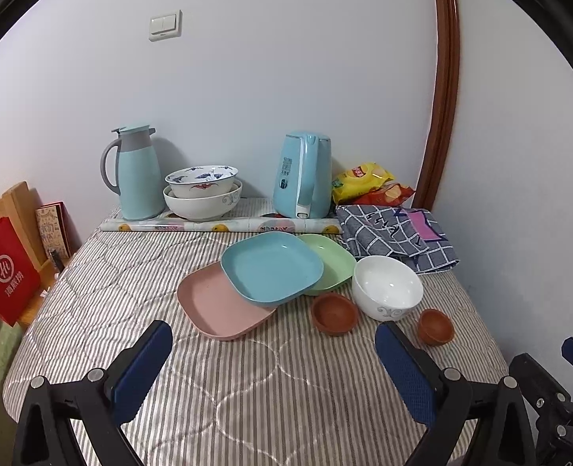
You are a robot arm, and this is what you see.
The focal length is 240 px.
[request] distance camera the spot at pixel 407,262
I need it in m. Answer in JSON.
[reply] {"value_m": 0.473}
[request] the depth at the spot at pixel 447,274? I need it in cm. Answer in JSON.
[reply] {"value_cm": 46.9}
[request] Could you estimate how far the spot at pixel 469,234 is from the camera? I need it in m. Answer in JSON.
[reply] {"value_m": 0.541}
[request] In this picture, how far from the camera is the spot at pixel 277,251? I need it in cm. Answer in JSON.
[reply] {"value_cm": 41.2}
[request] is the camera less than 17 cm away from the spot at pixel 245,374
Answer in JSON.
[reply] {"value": false}
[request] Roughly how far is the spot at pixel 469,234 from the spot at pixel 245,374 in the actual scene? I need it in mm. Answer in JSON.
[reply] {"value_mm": 658}
